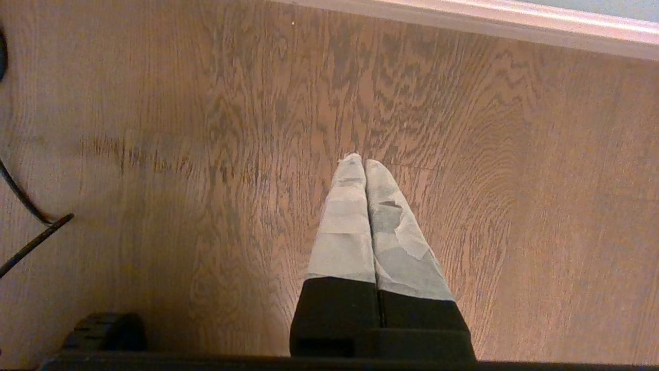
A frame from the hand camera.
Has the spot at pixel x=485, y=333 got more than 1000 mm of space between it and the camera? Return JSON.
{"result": false}

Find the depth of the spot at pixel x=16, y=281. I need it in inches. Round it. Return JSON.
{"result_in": 21}

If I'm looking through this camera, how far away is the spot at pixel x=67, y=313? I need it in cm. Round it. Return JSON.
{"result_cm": 55}

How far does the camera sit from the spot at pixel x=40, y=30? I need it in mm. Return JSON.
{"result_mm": 497}

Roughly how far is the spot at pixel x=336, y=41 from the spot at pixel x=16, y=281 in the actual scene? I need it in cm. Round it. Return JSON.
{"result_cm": 65}

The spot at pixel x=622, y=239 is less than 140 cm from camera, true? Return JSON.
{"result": true}

